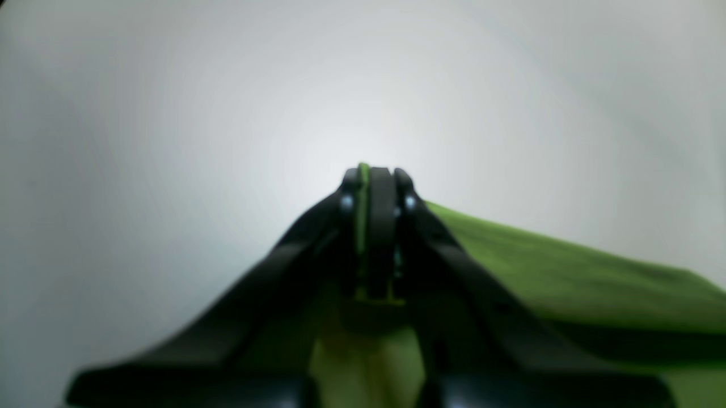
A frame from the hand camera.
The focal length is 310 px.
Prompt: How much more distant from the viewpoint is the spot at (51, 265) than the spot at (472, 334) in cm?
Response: approx. 9.2 centimeters

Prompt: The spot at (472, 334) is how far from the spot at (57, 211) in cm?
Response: approx. 21.9 centimeters

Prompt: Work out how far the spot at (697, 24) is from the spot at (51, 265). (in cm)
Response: approx. 48.9 centimeters

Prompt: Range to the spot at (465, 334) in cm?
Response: approx. 6.5 centimeters

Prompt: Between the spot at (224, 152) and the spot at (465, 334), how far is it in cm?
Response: approx. 17.1 centimeters

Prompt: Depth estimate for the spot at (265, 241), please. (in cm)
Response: approx. 16.5 centimeters

